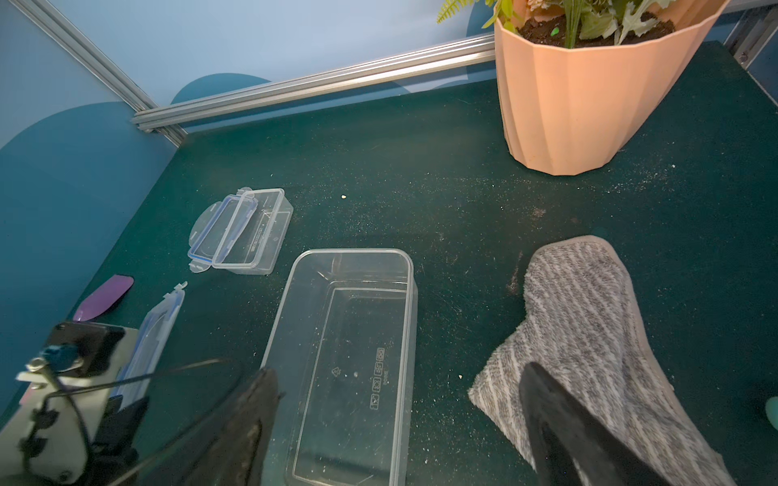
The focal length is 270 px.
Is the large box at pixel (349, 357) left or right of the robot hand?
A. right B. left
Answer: B.
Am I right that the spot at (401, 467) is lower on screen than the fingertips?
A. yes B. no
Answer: A.
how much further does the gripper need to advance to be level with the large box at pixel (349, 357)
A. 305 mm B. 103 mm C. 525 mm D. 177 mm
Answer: D.
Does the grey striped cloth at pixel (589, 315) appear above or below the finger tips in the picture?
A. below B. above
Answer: B.
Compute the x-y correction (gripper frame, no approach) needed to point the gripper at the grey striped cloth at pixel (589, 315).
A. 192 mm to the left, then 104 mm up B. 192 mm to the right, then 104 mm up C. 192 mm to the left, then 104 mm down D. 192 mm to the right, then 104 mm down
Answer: D.
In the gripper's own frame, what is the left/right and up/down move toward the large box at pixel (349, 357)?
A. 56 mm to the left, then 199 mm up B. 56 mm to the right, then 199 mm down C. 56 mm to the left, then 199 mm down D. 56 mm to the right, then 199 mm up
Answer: C.
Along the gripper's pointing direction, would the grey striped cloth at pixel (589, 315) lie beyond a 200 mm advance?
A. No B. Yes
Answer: A.
